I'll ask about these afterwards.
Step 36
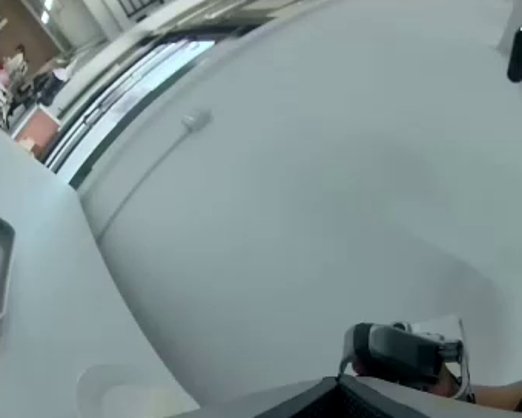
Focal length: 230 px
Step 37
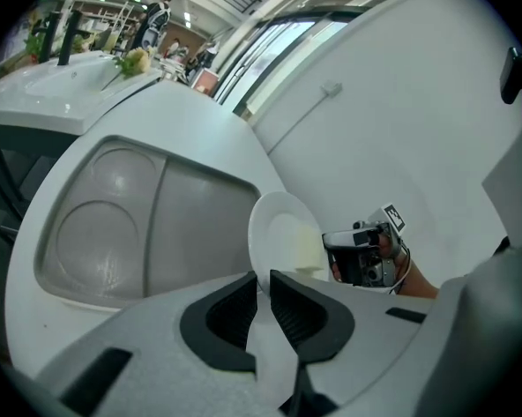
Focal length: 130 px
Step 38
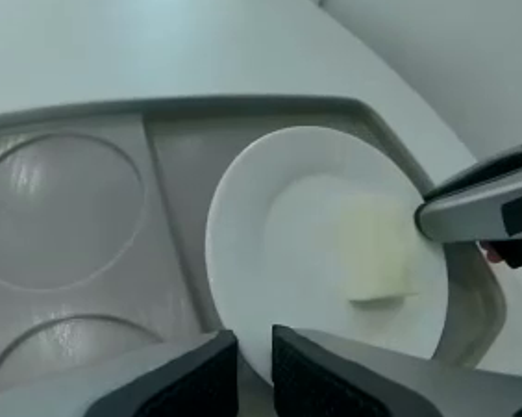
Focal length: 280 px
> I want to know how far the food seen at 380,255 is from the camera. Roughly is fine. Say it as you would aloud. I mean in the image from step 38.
Fifteen centimetres
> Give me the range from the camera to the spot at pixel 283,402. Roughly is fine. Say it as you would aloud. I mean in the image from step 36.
Seven centimetres
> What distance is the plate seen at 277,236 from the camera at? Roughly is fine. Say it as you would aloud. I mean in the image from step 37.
Fourteen centimetres
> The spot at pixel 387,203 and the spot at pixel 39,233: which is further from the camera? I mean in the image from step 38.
The spot at pixel 387,203
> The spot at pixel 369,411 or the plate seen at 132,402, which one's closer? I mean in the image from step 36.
The spot at pixel 369,411
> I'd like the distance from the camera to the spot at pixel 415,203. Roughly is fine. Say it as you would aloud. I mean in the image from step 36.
Forty-eight centimetres
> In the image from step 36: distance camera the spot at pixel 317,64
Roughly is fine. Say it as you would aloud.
Ninety-three centimetres
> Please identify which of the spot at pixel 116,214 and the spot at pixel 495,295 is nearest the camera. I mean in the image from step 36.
The spot at pixel 495,295
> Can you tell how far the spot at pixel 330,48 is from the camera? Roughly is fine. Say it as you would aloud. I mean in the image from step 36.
Ninety-eight centimetres
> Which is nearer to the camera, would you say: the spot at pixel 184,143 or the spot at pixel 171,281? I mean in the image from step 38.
The spot at pixel 171,281
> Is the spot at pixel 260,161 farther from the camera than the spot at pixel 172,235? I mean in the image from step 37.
Yep
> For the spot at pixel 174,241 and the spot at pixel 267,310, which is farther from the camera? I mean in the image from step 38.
The spot at pixel 174,241
